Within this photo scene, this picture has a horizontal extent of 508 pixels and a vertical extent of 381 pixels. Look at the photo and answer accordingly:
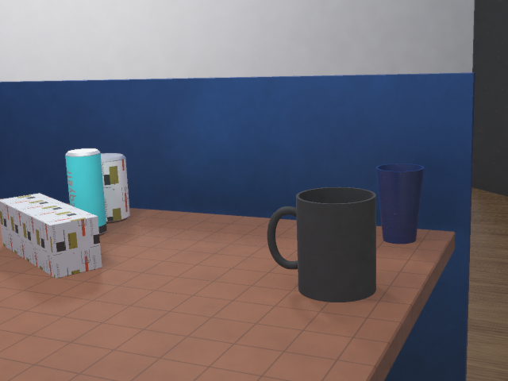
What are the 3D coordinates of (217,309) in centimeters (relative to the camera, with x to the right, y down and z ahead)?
(-4.1, 13.1, 75.5)

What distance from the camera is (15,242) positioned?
38.92 inches

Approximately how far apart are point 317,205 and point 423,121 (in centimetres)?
42.6

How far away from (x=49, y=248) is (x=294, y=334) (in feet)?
1.20

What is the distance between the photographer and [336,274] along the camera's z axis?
754mm

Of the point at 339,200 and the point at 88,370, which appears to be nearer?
the point at 88,370

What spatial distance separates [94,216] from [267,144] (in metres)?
0.41

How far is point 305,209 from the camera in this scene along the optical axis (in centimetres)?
75.7

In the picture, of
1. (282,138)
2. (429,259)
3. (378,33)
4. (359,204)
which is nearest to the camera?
(359,204)

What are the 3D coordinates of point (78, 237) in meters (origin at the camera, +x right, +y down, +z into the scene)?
(-0.228, 0.061, 0.889)

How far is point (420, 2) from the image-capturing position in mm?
4584

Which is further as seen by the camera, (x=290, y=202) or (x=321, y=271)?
(x=290, y=202)

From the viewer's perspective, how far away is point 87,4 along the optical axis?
3808 mm

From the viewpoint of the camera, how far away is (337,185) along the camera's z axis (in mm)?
1180

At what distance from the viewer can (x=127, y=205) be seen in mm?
1170

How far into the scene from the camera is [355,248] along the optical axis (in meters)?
0.75

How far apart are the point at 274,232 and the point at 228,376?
0.791ft
